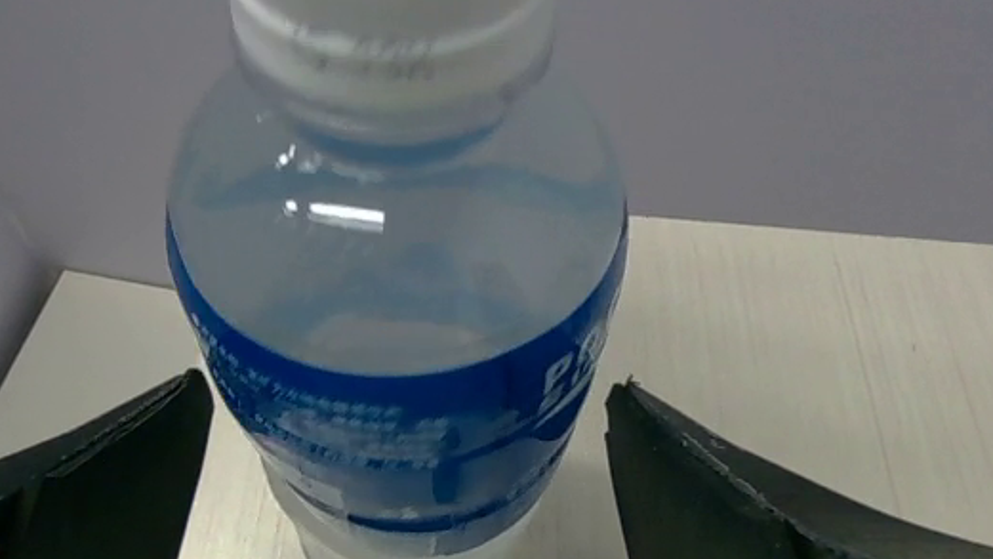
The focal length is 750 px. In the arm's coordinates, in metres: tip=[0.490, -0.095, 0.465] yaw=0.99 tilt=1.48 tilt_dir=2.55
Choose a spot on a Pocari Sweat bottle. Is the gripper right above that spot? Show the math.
Pocari Sweat bottle: at (351, 371)
Where the gripper would land: (396, 543)
Offset right in the image ≈ -0.008 m
Offset up in the image ≈ -0.019 m, after correcting for the viewing angle (in raw pixels, the point is above the landing spot)
Image right, in the arm's axes = (cos(yaw), sin(yaw)) = (cos(0.99), sin(0.99)) = (0.549, 0.836)
Image up, in the arm's axes = (-sin(yaw), cos(yaw)) = (-0.836, 0.549)
Move = offset right · image right + offset up · image up = -0.008 · (0.549, 0.836) + (-0.019) · (-0.836, 0.549) = (0.011, -0.017) m
Goal = tip + move = (0.490, -0.095) + (0.011, -0.017) = (0.501, -0.112) m
Distance to move = √(0.011² + (-0.017)²) = 0.02025 m
Lined up (within 0.02 m)? 0.02025 ≥ 0.02, so no
